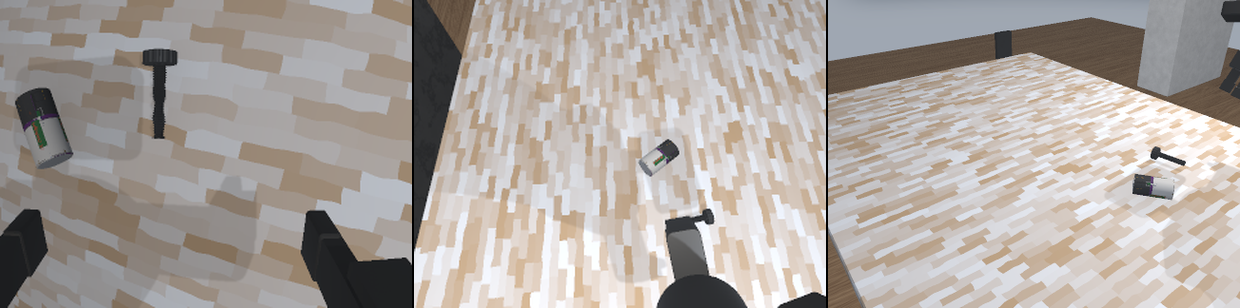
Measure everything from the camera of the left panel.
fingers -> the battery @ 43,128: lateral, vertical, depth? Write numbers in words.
Left eleven centimetres, up zero centimetres, forward sixteen centimetres

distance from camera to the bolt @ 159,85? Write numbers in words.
Twenty-five centimetres

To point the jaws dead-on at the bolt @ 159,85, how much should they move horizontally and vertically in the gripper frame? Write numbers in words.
Left two centimetres, up three centimetres

